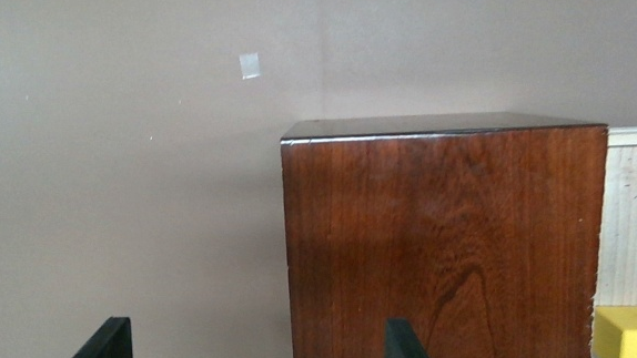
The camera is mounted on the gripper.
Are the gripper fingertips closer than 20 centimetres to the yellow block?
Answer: No.
